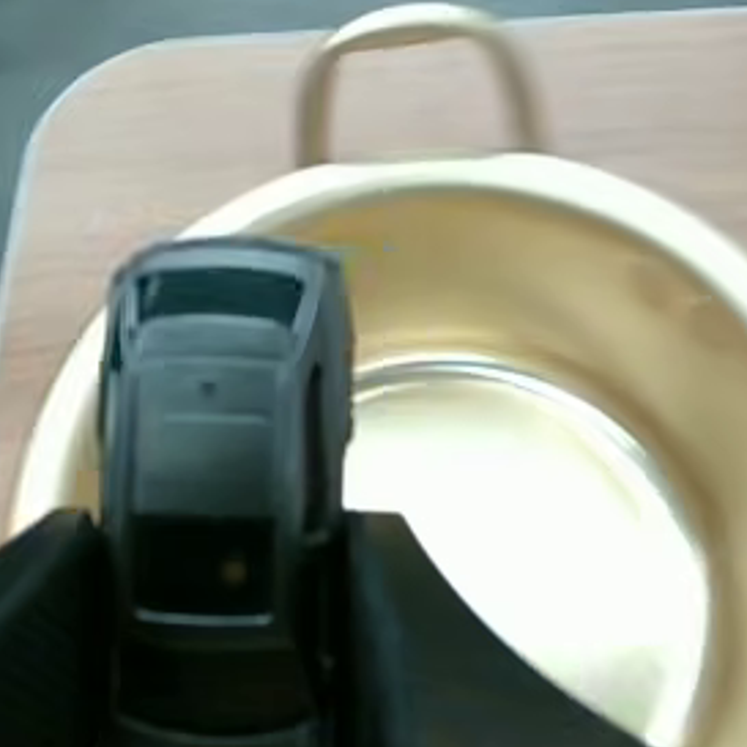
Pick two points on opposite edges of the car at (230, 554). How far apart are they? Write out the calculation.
Physical size ≈ 2.1 cm
Edge pixels: (109, 554), (317, 555)
Apparent size = √((317 - 109)² + (555 - 554)²) = 208 px
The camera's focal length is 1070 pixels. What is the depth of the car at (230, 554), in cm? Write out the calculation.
Depth = focal length × physical size / apparent size = 1070 × 2.1 / 208 = 10.8 cm
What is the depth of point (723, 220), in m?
0.31
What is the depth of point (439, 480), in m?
0.27
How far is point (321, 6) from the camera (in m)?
1.42
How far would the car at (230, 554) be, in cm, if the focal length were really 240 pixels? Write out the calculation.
Depth = focal length × physical size / apparent size = 240 × 2.1 / 208 = 2.4 cm
